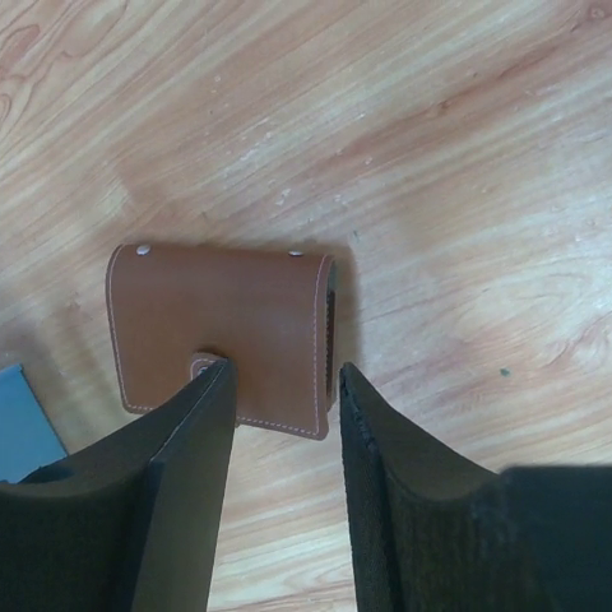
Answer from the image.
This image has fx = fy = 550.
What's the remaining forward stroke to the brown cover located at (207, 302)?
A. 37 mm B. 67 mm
B
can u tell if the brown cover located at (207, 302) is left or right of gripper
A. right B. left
B
